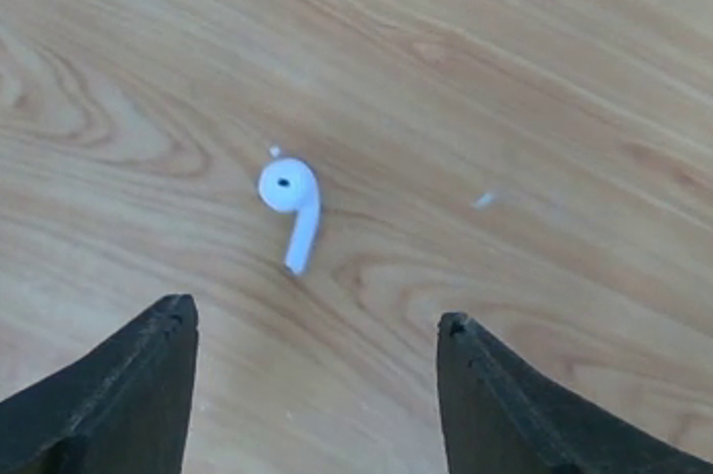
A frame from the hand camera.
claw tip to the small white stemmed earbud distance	87 millimeters
